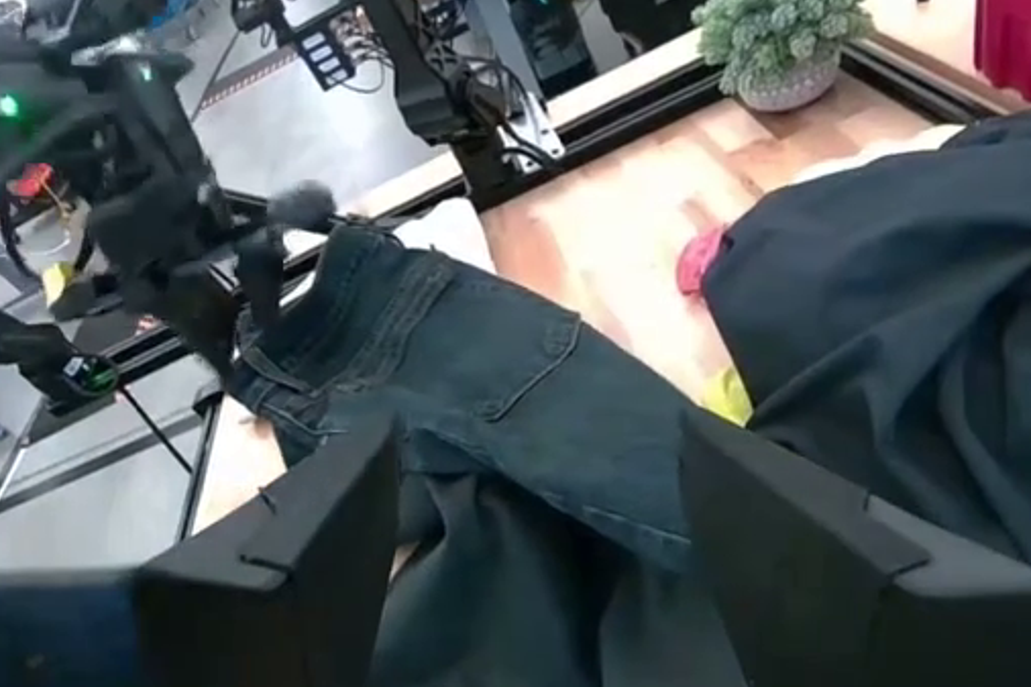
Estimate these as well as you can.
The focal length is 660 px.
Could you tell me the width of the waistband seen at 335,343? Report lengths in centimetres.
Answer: 9.0 centimeters
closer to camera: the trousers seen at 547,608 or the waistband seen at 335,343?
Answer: the trousers
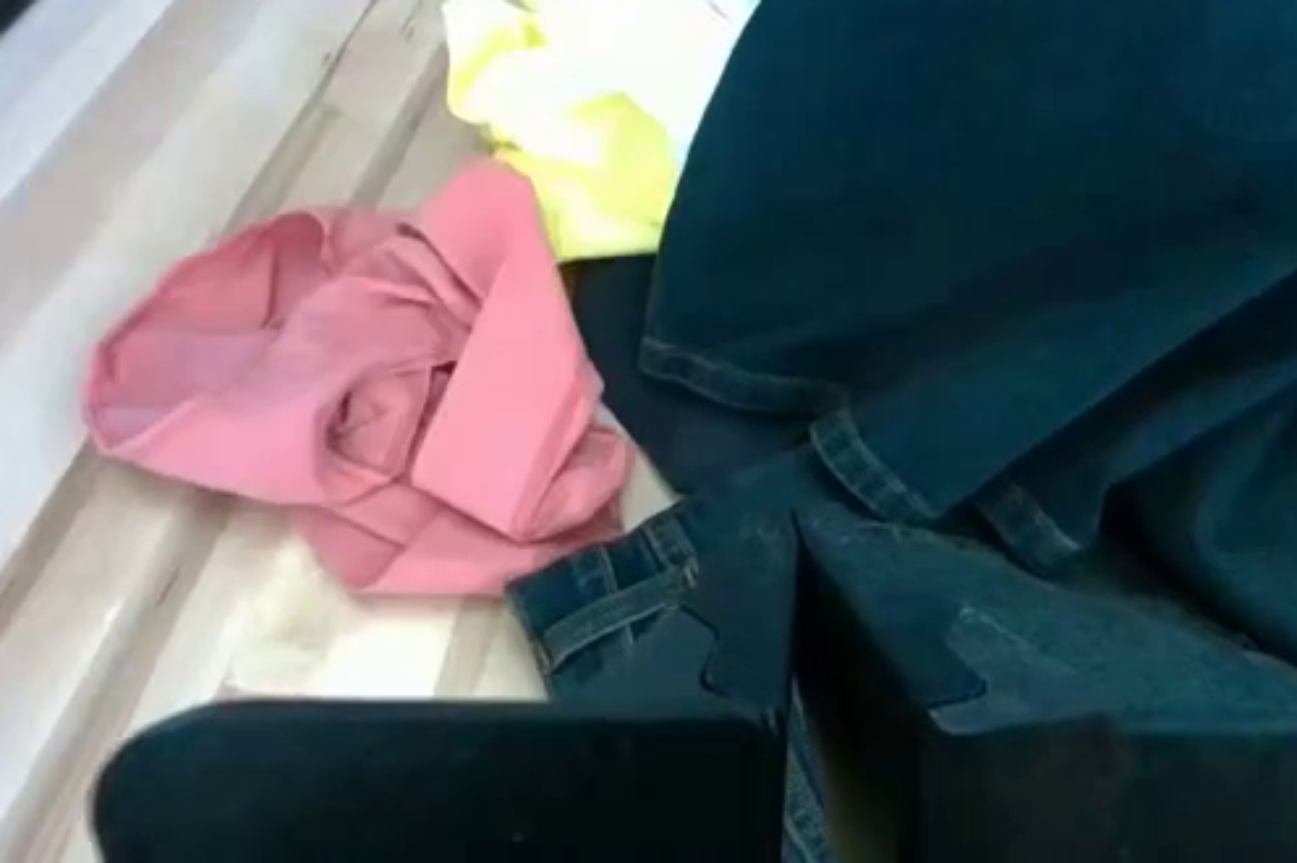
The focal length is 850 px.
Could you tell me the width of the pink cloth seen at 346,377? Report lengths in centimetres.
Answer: 15.4 centimeters
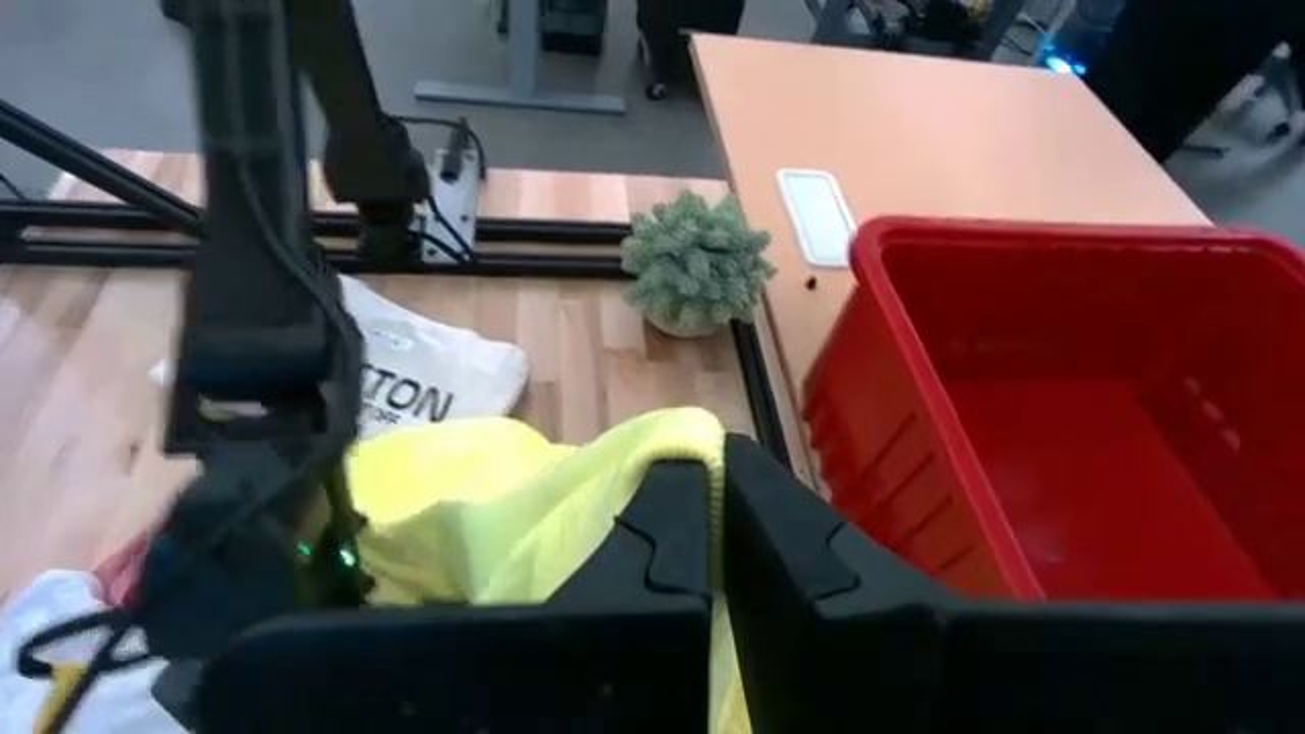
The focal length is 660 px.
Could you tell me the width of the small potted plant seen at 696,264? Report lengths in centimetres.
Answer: 12.6 centimeters
